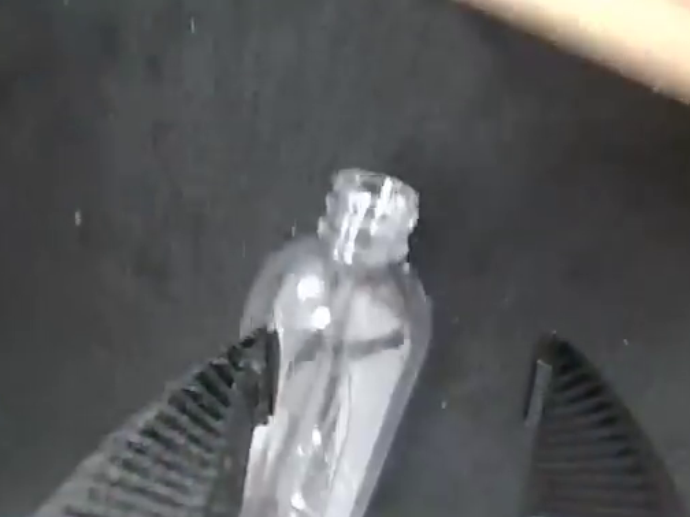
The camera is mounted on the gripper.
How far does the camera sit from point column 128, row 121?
I'd say 14.6 centimetres.
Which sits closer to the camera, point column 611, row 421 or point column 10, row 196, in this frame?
Point column 611, row 421 is in front.
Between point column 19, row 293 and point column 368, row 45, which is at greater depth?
Point column 19, row 293 sits farther back.
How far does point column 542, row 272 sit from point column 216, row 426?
approx 9.3 centimetres
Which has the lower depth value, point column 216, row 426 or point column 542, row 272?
Point column 216, row 426 is nearer the lens.
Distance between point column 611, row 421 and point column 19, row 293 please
Estimated: 14.5 centimetres.
